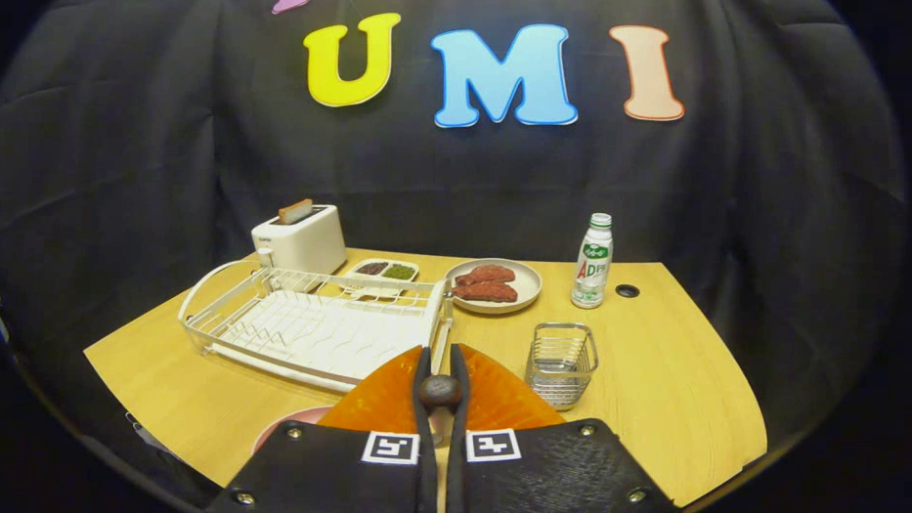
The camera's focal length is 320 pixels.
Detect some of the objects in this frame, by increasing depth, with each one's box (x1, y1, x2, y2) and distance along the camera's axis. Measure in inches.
wire metal basket: [525, 322, 598, 410], 15.3 in
white dish rack: [178, 262, 453, 392], 19.8 in
white bottle: [571, 213, 613, 309], 20.5 in
white plate: [445, 259, 543, 314], 26.3 in
blue letter: [431, 24, 578, 128], 26.5 in
white toaster: [251, 204, 347, 275], 26.9 in
yellow letter: [304, 13, 401, 107], 32.3 in

